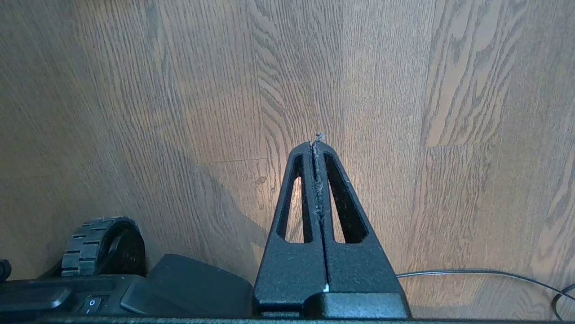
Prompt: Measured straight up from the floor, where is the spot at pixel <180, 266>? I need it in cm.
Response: 6.2 cm.

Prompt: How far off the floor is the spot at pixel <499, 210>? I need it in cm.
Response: 0.0 cm.

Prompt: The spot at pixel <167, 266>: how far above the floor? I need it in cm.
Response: 7.0 cm.

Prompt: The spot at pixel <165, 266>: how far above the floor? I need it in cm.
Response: 7.1 cm.

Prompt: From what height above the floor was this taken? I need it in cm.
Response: 44.3 cm.

